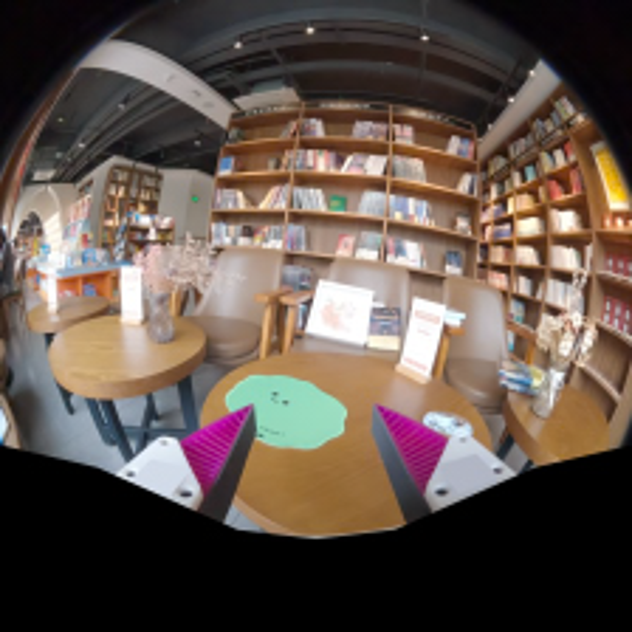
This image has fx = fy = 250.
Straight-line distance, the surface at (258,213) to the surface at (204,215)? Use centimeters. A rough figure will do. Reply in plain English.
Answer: The vector from the surface at (258,213) to the surface at (204,215) has a length of 372 cm.
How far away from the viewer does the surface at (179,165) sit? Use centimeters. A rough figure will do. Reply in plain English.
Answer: The surface at (179,165) lies at roughly 409 cm from the camera.
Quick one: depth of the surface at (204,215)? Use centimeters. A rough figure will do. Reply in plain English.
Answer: The estimated depth of the surface at (204,215) from the camera is 508 cm.
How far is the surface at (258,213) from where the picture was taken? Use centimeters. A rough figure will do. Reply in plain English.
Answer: The range from the camera to the surface at (258,213) is 228 cm.
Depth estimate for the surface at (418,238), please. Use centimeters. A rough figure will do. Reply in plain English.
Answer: The distance between the lens and the surface at (418,238) is 212 cm.
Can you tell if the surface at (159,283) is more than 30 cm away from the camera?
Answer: Yes.
